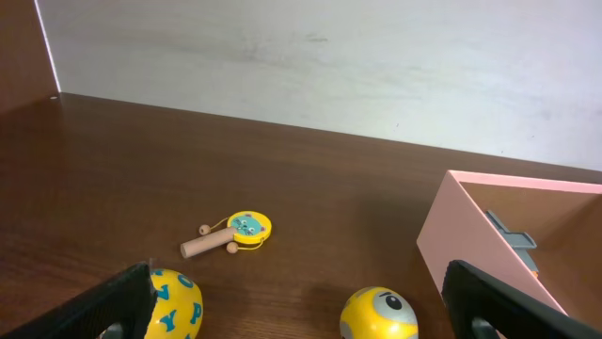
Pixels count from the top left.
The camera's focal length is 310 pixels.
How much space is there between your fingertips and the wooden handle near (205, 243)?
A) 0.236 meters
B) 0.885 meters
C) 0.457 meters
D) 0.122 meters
A
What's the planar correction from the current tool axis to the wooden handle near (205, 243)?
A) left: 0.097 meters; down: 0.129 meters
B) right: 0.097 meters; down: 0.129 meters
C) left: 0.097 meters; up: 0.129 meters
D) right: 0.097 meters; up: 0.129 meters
A
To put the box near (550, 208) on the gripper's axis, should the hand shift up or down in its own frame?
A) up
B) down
B
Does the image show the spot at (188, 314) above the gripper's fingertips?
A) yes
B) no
B
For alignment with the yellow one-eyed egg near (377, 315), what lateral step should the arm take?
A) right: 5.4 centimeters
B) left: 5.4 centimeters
A
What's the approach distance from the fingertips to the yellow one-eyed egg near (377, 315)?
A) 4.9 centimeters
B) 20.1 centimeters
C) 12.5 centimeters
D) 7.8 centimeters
D
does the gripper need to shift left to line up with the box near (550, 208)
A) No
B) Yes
A
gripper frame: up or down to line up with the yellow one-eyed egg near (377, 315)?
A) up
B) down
B
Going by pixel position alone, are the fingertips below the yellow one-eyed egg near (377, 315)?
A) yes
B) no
B
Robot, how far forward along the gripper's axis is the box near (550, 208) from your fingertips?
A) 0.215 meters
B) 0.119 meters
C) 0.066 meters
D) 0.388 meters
A
